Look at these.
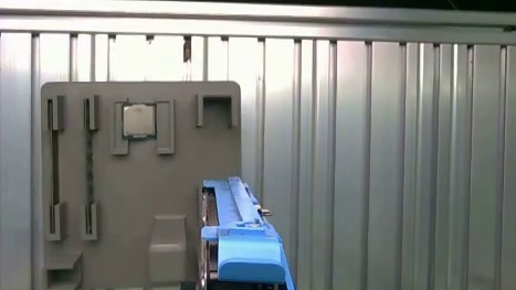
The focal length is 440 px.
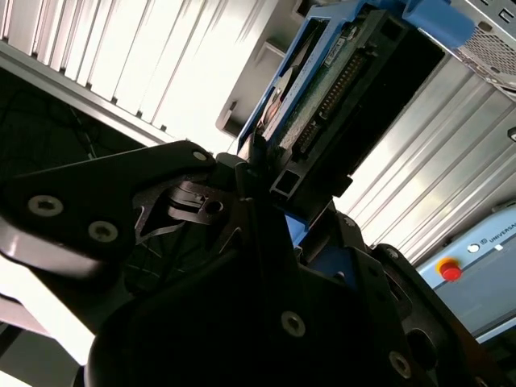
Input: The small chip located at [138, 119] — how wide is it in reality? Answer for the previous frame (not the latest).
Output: 3.2 cm
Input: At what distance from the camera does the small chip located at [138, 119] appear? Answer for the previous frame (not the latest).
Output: 44.6 cm
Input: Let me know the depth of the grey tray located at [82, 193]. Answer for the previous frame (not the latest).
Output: 45.0 cm
